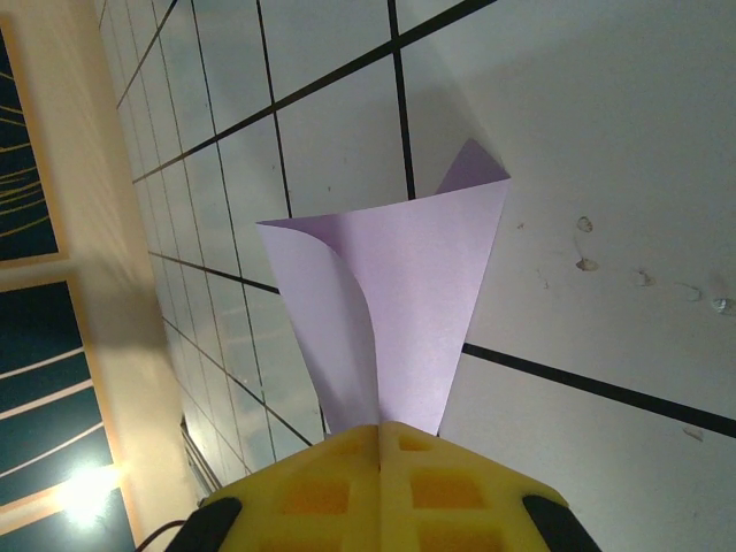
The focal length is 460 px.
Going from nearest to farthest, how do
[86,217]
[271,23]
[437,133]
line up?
[437,133] → [271,23] → [86,217]

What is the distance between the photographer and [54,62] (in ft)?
2.09

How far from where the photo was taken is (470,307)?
143 millimetres

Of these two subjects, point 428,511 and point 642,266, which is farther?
point 642,266

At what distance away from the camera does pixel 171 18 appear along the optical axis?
1.089 ft

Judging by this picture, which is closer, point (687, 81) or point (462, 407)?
point (687, 81)

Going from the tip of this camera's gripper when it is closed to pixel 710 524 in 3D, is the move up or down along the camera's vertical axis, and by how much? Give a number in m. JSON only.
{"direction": "down", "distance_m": 0.019}

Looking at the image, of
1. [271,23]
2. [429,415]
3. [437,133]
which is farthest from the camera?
[271,23]

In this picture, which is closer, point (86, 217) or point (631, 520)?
point (631, 520)

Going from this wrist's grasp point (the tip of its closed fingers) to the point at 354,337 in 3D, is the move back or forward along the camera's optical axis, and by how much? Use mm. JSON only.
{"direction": "forward", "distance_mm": 36}

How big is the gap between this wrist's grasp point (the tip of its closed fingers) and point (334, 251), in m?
0.05

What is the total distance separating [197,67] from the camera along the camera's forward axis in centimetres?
31.0

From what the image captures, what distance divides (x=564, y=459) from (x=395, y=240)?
0.08 m

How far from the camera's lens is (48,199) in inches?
25.58

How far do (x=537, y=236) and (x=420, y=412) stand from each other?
0.07 meters

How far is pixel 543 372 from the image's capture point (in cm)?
12.7

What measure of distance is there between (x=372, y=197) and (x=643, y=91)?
0.10 meters

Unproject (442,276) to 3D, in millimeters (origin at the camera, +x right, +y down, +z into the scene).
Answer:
(21, -1, 131)

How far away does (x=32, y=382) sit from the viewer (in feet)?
2.16

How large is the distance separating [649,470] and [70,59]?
0.82 metres

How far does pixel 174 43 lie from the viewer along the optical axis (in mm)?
343

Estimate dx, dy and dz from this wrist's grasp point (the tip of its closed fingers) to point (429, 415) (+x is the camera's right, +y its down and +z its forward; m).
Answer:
(0.020, 0.014, 0.069)

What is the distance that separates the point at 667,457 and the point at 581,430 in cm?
2.1

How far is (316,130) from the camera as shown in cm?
19.9

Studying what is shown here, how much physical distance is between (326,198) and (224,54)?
0.13 m

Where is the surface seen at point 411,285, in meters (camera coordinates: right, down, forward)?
(0.012, 0.001, 0.127)

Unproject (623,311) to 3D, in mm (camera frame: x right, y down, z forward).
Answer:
(59, 7, 104)
